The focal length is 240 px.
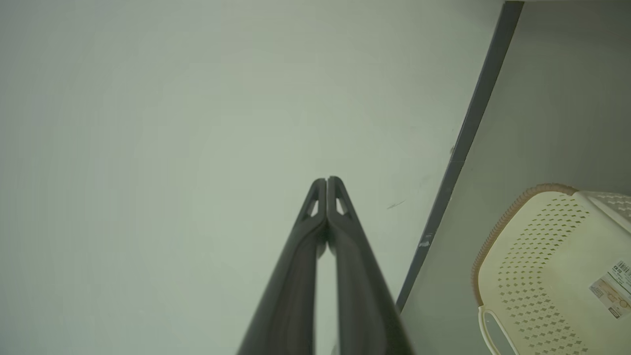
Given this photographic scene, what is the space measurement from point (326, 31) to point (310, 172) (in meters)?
0.33

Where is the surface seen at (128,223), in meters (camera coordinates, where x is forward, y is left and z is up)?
(0.652, 0.518, -0.130)

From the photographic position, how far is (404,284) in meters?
1.06

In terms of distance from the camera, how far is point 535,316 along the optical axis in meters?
0.42

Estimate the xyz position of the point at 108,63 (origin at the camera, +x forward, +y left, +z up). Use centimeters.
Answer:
(42.6, 38.3, 20.4)

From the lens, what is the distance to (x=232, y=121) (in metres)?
0.54

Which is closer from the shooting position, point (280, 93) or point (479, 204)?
point (280, 93)

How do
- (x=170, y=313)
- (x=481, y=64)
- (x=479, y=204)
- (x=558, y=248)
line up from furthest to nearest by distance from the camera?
1. (x=170, y=313)
2. (x=479, y=204)
3. (x=481, y=64)
4. (x=558, y=248)

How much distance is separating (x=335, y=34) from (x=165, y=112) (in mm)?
378

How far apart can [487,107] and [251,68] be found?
56.3cm

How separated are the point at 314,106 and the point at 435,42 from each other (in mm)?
279

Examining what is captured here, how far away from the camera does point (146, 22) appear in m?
0.40

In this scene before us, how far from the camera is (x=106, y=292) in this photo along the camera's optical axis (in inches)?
30.15

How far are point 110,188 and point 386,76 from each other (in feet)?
2.31

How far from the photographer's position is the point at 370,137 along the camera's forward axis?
0.61 metres

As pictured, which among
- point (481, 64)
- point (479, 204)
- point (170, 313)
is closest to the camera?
point (481, 64)

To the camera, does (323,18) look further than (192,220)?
No

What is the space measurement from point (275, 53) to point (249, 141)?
20.6cm

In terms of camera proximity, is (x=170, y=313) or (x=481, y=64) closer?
(x=481, y=64)

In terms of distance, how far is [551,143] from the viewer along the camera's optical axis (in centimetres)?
44.7

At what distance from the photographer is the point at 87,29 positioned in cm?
38.8

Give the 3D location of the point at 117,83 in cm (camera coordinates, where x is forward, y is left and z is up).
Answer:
(44.8, 38.2, 17.7)

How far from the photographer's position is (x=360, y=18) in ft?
1.49
